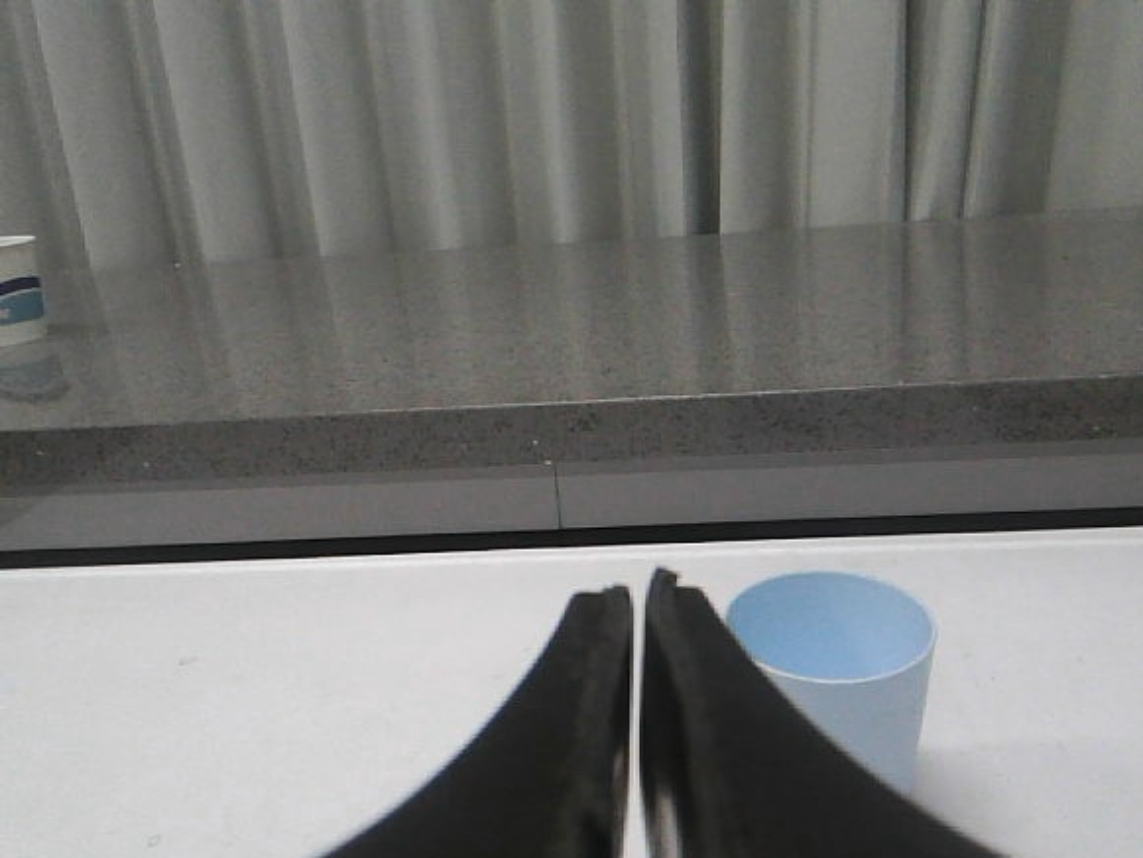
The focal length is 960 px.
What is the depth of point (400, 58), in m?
1.112
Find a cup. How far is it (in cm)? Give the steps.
Location: (24, 323)
Edges: (23, 237), (23, 341)
Apparent span = 341 - 237 = 104 px
True span ≈ 8.8 cm
Distance = focal length × true span / apparent span = 960 × 8.8 / 104 = 81.2 cm
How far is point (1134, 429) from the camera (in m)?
0.554
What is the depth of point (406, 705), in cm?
45.5
